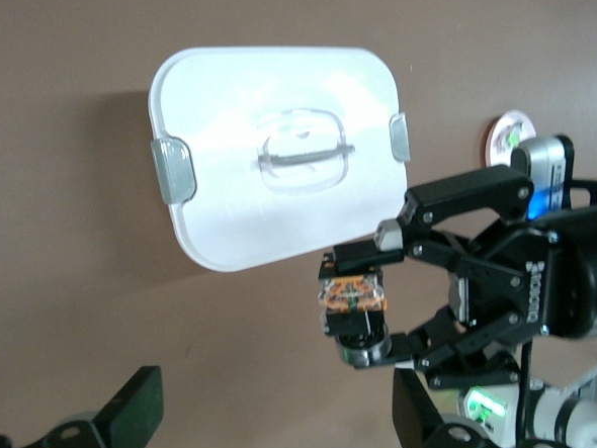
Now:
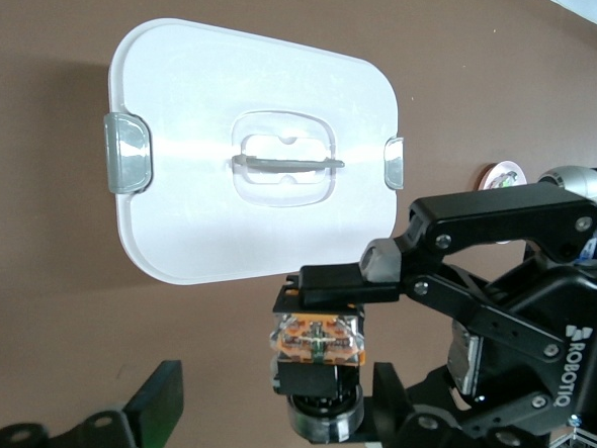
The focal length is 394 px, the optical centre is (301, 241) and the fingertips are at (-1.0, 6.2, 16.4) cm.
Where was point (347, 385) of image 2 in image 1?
[376, 324]
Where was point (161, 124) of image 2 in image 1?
[197, 141]
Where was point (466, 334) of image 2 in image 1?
[456, 277]
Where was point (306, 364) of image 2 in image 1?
[345, 313]
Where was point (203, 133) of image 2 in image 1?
[232, 142]
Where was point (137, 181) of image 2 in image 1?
[185, 191]
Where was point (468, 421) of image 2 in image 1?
[465, 339]
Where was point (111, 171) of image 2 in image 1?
[163, 186]
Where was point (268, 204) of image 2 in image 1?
[294, 193]
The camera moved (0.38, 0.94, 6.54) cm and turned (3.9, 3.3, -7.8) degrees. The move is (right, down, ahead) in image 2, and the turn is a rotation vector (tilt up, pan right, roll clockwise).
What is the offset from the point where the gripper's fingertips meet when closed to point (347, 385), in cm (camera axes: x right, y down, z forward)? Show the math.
Same point in image 1: (376, 324)
Lens distortion: small
Without the rotation = (376, 324) rotated by (-3.9, -3.3, 7.8) degrees = (340, 360)
Shift in y = 360 - 385 = -25 px
Pixels from centre = 360 - 241 = 119 px
Depth = (focal length * move down - pixels from centre * move ahead) / shift = (394 * 0.94 - 119 * 6.54) / (-25) = (370.36 - 778.26) / (-25) = -407.9 / (-25) = 16.3 cm
Right of the camera = (x - centre x) * depth / focal length = (347 - 301) * 16.3 / 394 = 1.9 cm
Down from the camera = (y - centre y) * depth / focal length = (385 - 241) * 16.3 / 394 = 6.0 cm
From the fingertips = (right, down, depth) - fingertips = (1.9, 6.0, 16.3) - (-1.0, 6.2, 16.4) = (2.9, -0.2, -0.1) cm
Would closing now pinch that exact spot? maybe
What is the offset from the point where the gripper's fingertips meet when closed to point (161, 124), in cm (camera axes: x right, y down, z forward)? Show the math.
Same point in image 1: (197, 141)
Lens distortion: small
Without the rotation = (197, 141) rotated by (-3.9, -3.3, 7.8) degrees = (187, 153)
Shift in y = 153 - 124 = 29 px
Pixels from centre = 153 - 241 = -88 px
Depth = (focal length * move down - pixels from centre * move ahead) / shift = (394 * 0.94 - (-88) * 6.54) / 29 = (370.36 - (-575.52)) / 29 = 945.88 / 29 = 32.6 cm
Right of the camera = (x - centre x) * depth / focal length = (161 - 301) * 32.6 / 394 = -11.6 cm
Down from the camera = (y - centre y) * depth / focal length = (124 - 241) * 32.6 / 394 = -9.7 cm
From the fingertips = (right, down, depth) - fingertips = (-11.6, -9.7, 32.6) - (-1.0, 6.2, 16.4) = (-10.6, -15.9, 16.2) cm
Would closing now pinch that exact spot? no
